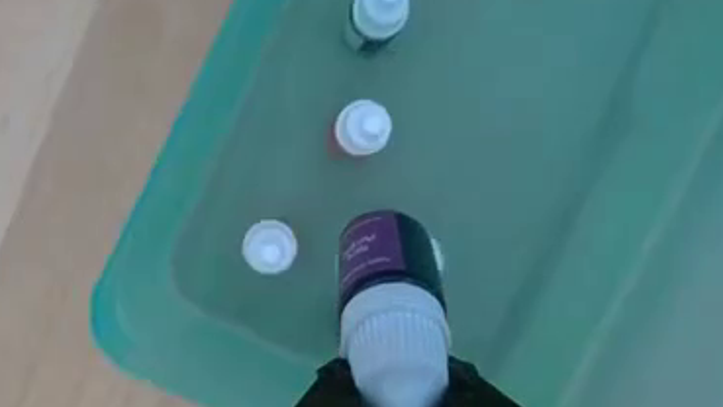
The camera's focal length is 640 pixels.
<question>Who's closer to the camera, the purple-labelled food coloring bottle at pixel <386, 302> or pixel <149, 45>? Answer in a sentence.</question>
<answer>Pretty sure it's the purple-labelled food coloring bottle at pixel <386, 302>.</answer>
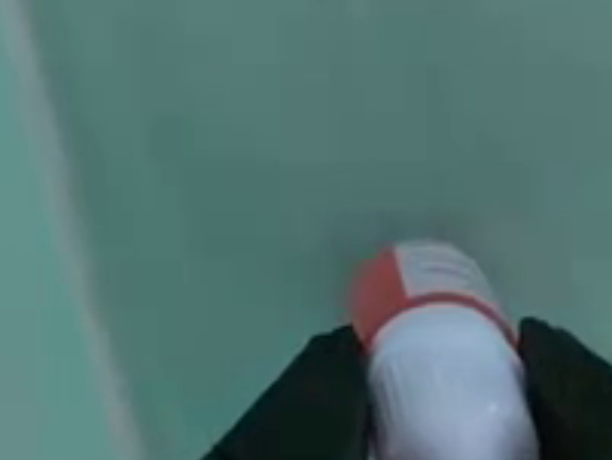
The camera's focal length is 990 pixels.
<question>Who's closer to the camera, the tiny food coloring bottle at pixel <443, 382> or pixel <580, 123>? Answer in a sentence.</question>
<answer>Pretty sure it's the tiny food coloring bottle at pixel <443, 382>.</answer>
